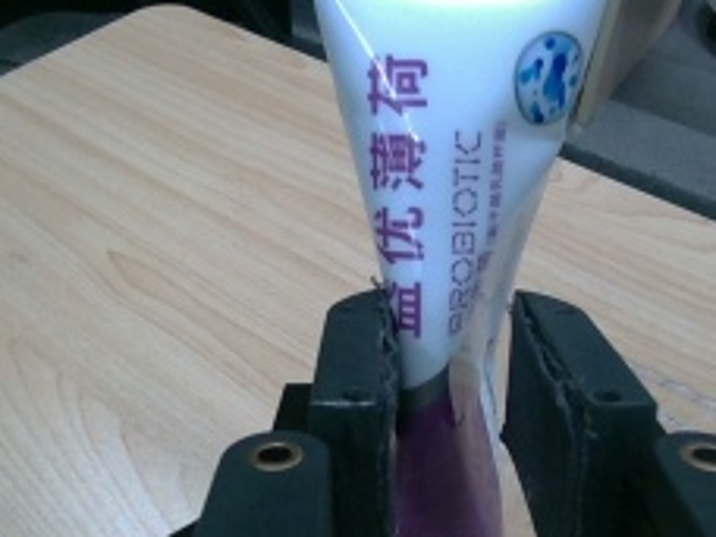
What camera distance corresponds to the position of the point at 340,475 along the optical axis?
0.245ft

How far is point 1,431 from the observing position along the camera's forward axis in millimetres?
244

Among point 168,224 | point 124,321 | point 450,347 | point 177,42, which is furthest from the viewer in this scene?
point 177,42

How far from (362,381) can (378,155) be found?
2.7 centimetres

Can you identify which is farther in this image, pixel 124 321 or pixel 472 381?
pixel 124 321

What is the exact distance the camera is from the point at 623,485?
7.3 centimetres

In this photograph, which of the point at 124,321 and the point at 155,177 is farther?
the point at 155,177

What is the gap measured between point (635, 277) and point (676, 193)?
3.452ft

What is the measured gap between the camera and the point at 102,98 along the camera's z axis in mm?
387

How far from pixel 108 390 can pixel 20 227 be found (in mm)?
106

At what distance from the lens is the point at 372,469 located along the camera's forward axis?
0.246 feet

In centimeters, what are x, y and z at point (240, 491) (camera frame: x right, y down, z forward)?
(-1.1, 2.1, 6.4)

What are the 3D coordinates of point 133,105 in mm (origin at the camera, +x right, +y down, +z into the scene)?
(-122, -88, 382)

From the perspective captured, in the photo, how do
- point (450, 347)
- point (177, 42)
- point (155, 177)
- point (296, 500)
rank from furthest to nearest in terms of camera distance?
point (177, 42) > point (155, 177) > point (450, 347) > point (296, 500)

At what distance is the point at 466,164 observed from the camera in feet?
0.261

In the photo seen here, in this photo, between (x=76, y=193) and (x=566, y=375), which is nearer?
(x=566, y=375)

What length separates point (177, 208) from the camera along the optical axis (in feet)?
1.061

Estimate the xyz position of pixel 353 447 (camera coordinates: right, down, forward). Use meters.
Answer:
(0.000, 0.020, 0.074)

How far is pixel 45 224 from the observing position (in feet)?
1.040

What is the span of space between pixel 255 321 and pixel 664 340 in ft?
0.544

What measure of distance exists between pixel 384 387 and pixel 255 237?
23.7cm

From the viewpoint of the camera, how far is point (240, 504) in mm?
62

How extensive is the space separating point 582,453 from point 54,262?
0.276 meters
